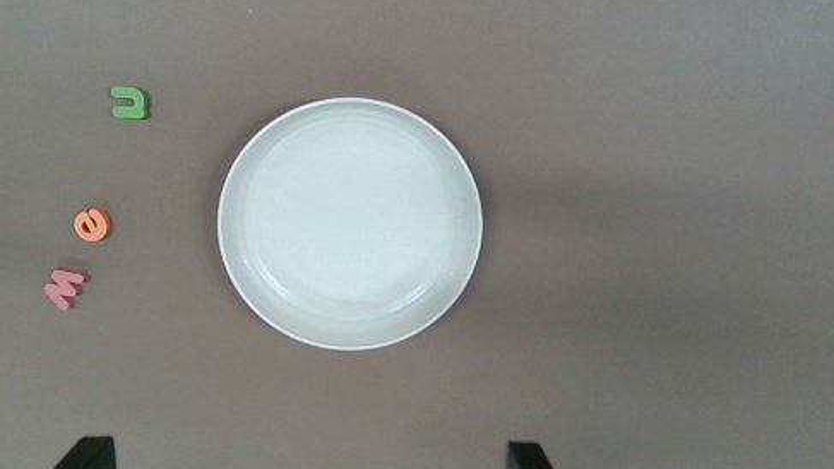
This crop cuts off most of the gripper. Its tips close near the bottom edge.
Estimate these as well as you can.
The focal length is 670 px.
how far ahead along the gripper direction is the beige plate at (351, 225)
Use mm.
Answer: 356mm.
